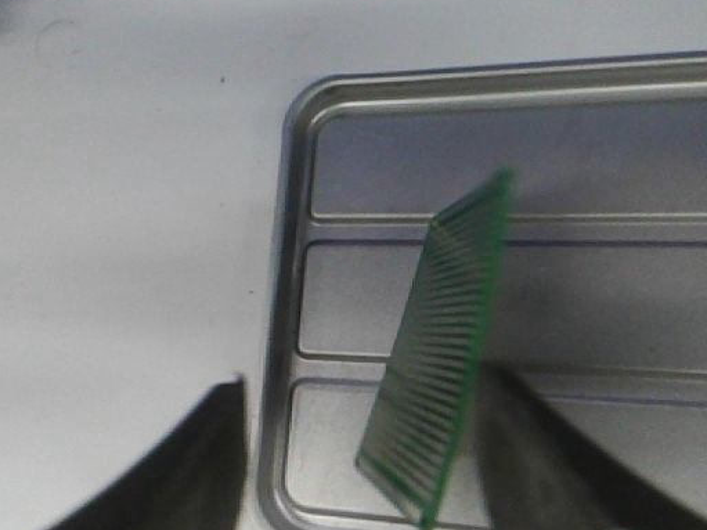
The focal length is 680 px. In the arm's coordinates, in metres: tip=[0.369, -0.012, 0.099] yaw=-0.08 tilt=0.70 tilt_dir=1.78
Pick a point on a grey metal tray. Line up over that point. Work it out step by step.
Grey metal tray: at (649, 269)
Going straight down, the gripper lands at: (436, 438)
Error right in the picture ≈ 0.065 m
Error up in the picture ≈ 0.046 m
Picture right, in the arm's axes = (cos(yaw), sin(yaw)) = (cos(-0.08), sin(-0.08)) = (0.997, -0.080)
Picture up, in the arm's axes = (-sin(yaw), cos(yaw)) = (0.080, 0.997)
Move = error right × picture right + error up × picture up = 0.065 × (0.997, -0.080) + 0.046 × (0.080, 0.997) = (0.068, 0.041) m
Goal = tip + move = (0.369, -0.012) + (0.068, 0.041) = (0.437, 0.029) m
Distance to move = √(0.068² + 0.041²) = 0.079 m
Lined up to begin with (within 0.02 m)? 0.079 ≥ 0.02, so no
